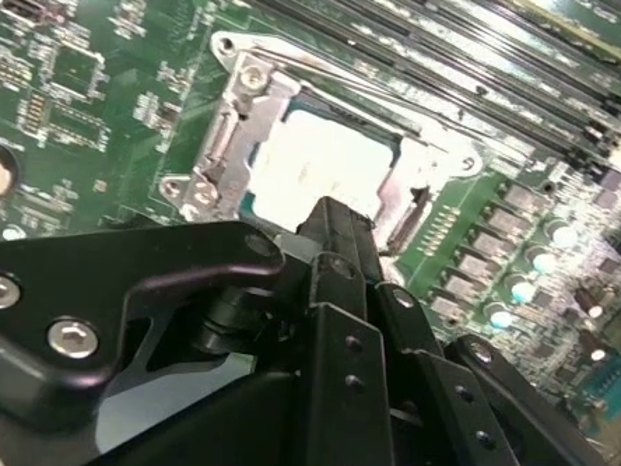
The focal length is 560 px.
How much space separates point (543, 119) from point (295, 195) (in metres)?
0.09

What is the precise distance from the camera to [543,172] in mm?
206

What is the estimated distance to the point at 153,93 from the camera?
0.20m

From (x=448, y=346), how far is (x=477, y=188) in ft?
0.34

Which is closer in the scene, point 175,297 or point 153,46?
point 175,297

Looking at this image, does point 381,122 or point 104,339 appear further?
point 381,122

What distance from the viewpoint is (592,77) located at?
189 millimetres

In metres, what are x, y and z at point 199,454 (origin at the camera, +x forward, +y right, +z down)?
(0.067, -0.014, 0.027)

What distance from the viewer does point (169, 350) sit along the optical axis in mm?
101

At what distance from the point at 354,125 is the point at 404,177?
26 millimetres

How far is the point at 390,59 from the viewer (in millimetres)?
188

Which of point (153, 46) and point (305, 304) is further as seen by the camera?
point (153, 46)

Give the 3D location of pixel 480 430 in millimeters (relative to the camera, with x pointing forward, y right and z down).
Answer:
(85, 26, 31)

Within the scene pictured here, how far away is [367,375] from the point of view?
0.09m

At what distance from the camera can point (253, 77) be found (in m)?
0.19

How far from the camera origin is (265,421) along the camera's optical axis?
77 mm

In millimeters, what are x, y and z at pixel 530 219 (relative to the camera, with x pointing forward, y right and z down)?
(214, 84, -5)

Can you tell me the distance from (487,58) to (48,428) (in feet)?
0.57

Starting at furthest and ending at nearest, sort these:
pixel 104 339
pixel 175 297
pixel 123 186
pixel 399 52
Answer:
pixel 123 186 → pixel 399 52 → pixel 175 297 → pixel 104 339

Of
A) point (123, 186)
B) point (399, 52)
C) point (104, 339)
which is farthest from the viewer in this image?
point (123, 186)

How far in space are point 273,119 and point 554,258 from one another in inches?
4.81

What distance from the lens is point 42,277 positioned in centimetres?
7.5

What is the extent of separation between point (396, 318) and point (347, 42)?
107 mm
